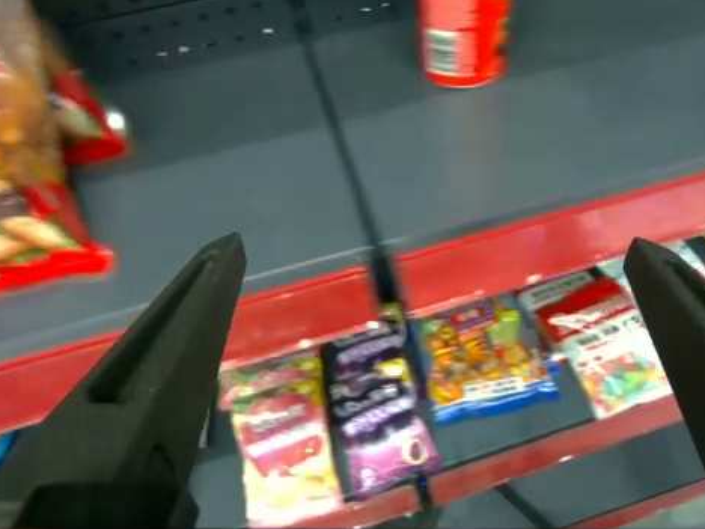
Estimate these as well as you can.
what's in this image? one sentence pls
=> A gripper's dark jaws are in front of grey store-style shelves with red edges, holding colorful snack bags and a red can.
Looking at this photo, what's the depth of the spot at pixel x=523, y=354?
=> 63.4 centimetres
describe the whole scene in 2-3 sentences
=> The view looks down at grey shelves with red front edges, with two dark gripper jaws reaching in from the left and right. The upper shelf is mostly empty apart from a red can and some red-trimmed bags at the left. The shelf below holds a row of colorful packets, including yellow, purple, blue and red-and-white ones.
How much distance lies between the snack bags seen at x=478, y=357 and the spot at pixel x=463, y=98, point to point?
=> 37.6 centimetres
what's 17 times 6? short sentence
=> 17 times 6 is 102.
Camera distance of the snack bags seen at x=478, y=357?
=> 64.0 centimetres
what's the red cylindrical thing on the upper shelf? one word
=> Can
